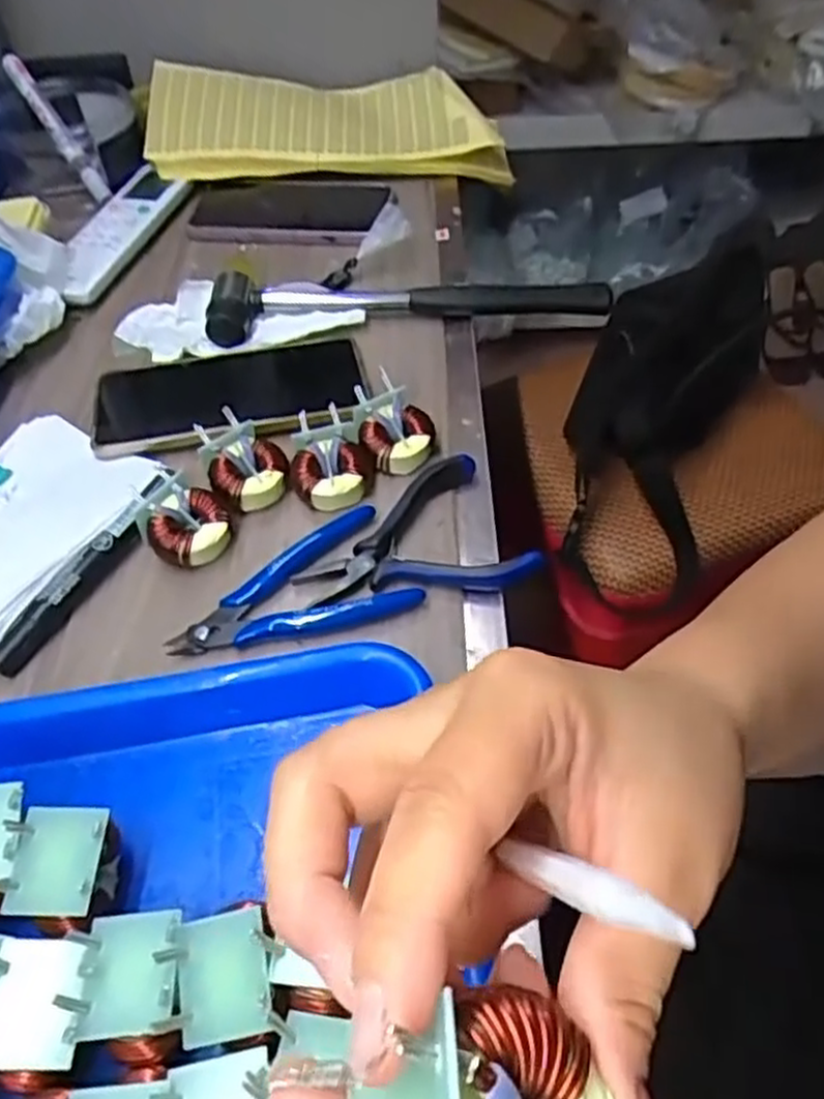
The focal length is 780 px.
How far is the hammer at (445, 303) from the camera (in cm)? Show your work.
Edge pixels: (207, 308), (610, 308)
True span parallel to the image plane ~ 27.3 cm
Span in the image = 610 - 207 = 403 px
Distance = focal length * true span / span in the image = 780 * 27.3 / 403 = 52.8 cm
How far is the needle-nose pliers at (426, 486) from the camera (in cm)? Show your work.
Edge pixels: (296, 585), (471, 457)
True span parallel to the image plane ~ 10.9 cm
Span in the image = sqrt((471 - 296)**2 + (585 - 457)**2) = 217 px
Distance = focal length * true span / span in the image = 780 * 10.9 / 217 = 39.2 cm
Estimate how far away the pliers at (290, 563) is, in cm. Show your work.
Edge pixels: (164, 646), (373, 520)
True span parallel to the image plane ~ 11.9 cm
Span in the image = sqrt((373 - 164)**2 + (646 - 520)**2) = 244 px
Distance = focal length * true span / span in the image = 780 * 11.9 / 244 = 38.0 cm
